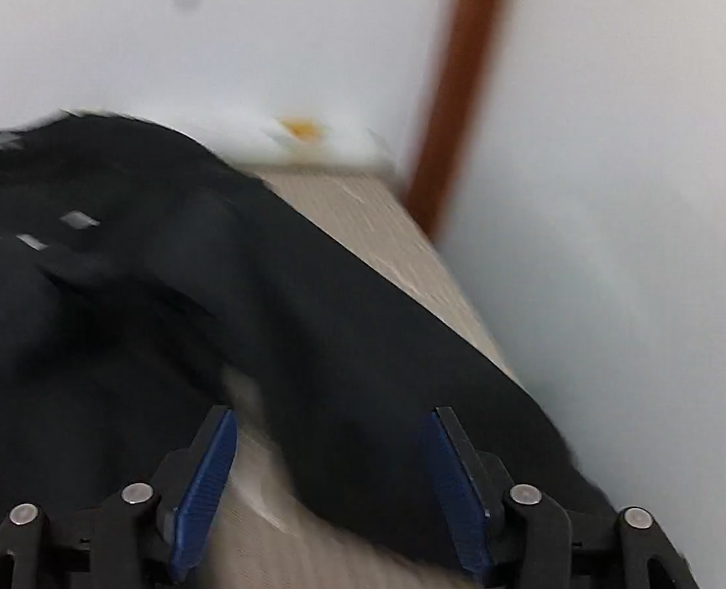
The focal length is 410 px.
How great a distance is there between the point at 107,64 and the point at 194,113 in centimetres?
12.4

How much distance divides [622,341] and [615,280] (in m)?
0.05

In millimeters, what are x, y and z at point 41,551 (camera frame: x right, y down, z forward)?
(-57, 47, 45)

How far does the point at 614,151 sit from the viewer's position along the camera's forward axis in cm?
29.7

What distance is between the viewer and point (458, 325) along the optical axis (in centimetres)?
30.0

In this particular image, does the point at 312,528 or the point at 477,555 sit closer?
the point at 477,555

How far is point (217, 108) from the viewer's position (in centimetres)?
41.4

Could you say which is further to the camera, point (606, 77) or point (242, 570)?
point (606, 77)

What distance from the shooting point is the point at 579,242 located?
349mm

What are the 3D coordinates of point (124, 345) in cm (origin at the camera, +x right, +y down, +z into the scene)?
(-13.6, 2.9, 20.2)

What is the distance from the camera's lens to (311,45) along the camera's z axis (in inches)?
15.93

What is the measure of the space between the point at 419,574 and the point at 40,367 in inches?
8.91

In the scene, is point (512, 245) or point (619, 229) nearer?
point (619, 229)

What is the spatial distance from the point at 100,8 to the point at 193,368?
1.315ft

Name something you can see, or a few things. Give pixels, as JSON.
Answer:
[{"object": "sleeve", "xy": [389, 389]}]

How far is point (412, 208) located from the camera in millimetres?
574

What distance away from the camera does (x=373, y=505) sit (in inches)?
6.79

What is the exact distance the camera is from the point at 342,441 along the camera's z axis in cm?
19.0
